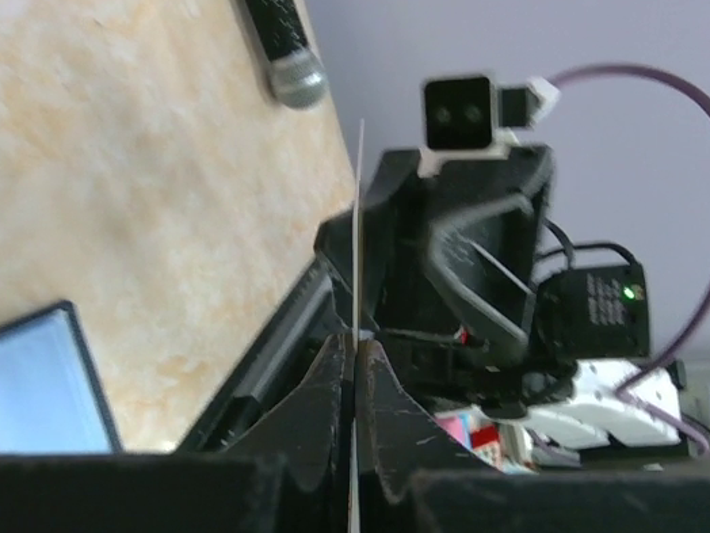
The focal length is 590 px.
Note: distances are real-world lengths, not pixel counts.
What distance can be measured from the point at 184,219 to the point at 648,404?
0.399 m

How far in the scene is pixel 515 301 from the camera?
0.254 m

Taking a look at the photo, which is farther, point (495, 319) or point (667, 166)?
point (667, 166)

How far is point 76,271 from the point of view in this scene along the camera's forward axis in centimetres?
31.7

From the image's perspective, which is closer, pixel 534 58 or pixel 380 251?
pixel 380 251

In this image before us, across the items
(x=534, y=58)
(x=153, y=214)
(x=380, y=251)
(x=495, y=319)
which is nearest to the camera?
(x=495, y=319)

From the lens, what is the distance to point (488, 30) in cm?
63.1

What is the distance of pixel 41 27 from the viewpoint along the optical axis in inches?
12.18

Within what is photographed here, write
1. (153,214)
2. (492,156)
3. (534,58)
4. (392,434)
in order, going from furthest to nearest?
(534,58)
(153,214)
(492,156)
(392,434)

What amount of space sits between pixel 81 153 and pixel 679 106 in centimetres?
58.3

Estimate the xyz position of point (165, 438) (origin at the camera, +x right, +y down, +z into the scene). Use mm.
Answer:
(-120, 110, 369)

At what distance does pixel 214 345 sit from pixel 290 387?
0.343 feet

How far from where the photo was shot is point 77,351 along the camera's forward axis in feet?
0.993

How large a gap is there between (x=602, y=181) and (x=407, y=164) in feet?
1.516

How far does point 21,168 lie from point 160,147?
0.356ft

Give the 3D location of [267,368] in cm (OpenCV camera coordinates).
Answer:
(-7.2, 8.3, 47.8)

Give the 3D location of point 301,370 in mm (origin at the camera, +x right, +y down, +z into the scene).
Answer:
(-48, 93, 518)

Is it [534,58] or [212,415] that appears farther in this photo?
[534,58]

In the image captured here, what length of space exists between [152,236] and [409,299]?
0.600 ft

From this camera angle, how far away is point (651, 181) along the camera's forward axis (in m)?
0.666

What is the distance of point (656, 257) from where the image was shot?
2.332ft

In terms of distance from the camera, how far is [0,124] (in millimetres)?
283

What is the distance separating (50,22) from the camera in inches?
12.44
